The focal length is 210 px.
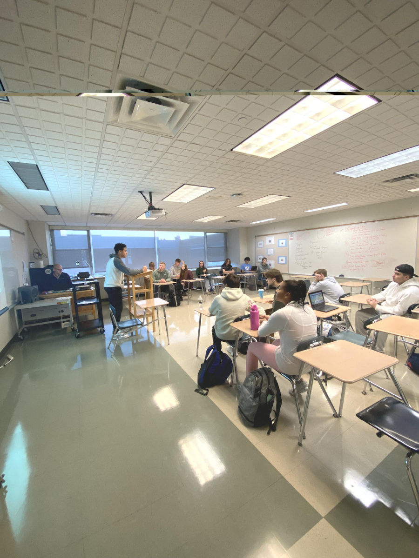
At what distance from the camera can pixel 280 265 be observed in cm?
878

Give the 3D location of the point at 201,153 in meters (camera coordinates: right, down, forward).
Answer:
(-0.09, -1.44, 2.42)

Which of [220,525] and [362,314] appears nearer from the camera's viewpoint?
[220,525]

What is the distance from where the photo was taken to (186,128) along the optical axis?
193cm

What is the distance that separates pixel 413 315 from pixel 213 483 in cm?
403

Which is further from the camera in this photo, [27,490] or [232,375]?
[232,375]

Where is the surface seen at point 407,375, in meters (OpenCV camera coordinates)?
(2.49, 1.22, 2.66)

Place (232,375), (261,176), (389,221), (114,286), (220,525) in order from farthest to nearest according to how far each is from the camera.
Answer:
(389,221) → (114,286) → (261,176) → (232,375) → (220,525)

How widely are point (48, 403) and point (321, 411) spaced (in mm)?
2932

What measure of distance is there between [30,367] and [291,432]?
3.66m

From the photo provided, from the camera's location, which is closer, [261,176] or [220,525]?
[220,525]

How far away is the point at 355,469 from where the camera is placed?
154 cm

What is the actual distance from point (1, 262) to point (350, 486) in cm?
527

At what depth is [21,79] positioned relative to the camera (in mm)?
1234

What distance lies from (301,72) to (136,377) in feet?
10.9

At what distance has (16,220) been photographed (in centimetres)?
504

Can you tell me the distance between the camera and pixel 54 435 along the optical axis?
1.92 meters

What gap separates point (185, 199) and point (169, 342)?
2969 millimetres

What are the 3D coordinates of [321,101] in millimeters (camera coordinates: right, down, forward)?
(884, -1411, 1672)

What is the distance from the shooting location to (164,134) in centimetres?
199

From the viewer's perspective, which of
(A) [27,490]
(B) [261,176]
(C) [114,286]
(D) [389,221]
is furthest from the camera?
(D) [389,221]

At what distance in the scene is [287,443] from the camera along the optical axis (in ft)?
5.78

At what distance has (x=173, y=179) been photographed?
3250mm
